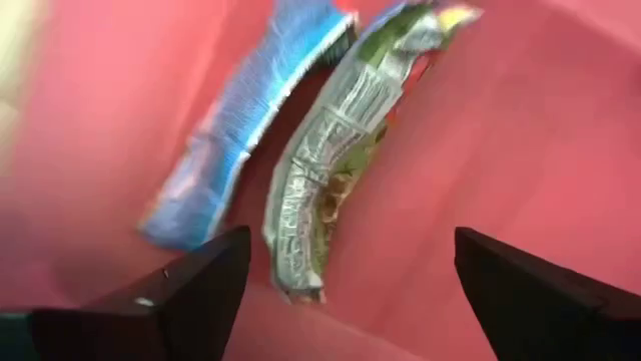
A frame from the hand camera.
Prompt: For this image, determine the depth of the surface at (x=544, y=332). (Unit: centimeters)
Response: Approximately 6.8 centimeters.

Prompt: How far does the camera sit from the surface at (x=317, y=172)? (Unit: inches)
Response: Approximately 4.3 inches.

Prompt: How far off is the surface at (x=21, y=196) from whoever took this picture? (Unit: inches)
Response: Approximately 5.8 inches.

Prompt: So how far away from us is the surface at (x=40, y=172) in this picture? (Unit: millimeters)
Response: Approximately 146 millimeters.

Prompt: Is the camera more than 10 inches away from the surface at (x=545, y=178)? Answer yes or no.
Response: No.

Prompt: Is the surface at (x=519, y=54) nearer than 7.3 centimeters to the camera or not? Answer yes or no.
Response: No.

